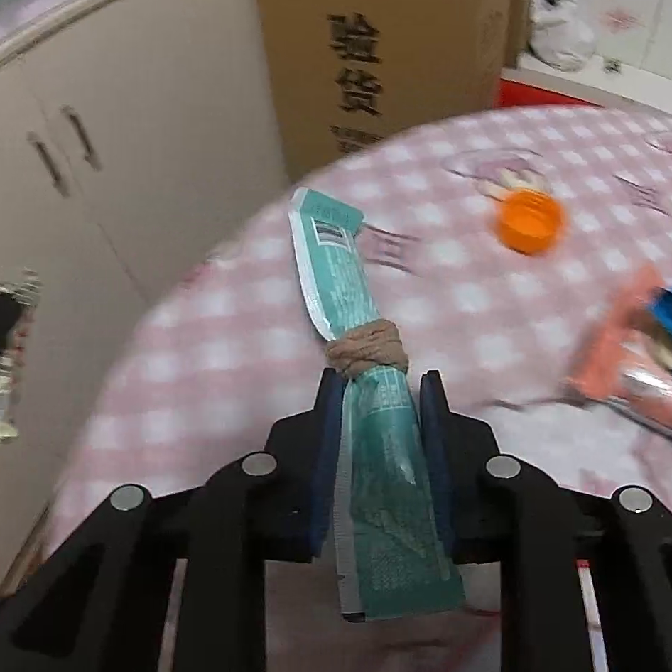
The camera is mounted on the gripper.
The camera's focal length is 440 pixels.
1. Set the gripper width for the orange bottle cap: how wide is it, in centimetres? Number only.
2.8
2. How far does the orange bottle cap lie from the point of view of this shot, in centimetres? Number only.
17.7
